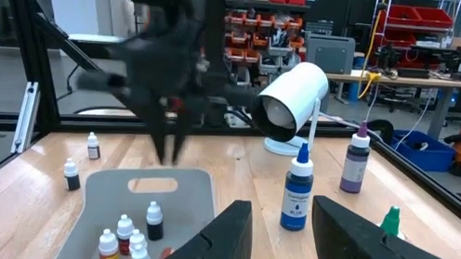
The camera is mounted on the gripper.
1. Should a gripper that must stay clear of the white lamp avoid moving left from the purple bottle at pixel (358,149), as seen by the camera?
Yes
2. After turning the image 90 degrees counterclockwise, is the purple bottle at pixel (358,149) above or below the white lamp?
Above
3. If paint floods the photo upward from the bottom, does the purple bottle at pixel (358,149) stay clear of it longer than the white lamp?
No
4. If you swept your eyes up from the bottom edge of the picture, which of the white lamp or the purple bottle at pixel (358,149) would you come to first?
The purple bottle
